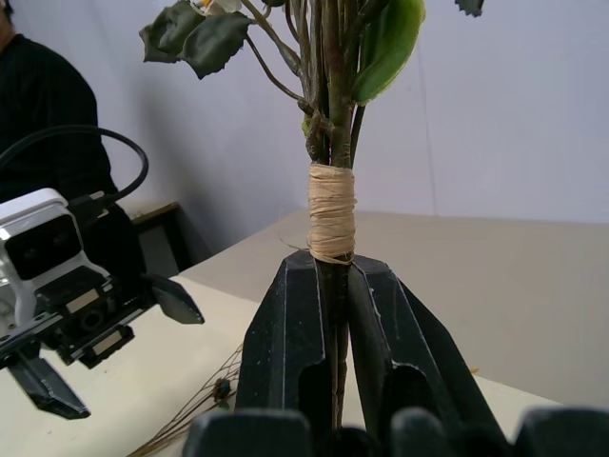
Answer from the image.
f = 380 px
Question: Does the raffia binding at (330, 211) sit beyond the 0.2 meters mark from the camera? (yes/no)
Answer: no

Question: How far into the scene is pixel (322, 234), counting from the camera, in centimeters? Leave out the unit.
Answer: 9.1

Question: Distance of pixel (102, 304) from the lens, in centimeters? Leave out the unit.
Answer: 25.2

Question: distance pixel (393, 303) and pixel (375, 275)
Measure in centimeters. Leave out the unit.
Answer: 0.9

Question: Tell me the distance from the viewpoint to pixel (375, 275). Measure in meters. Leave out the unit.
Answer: 0.079

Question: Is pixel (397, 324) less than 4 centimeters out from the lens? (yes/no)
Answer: no

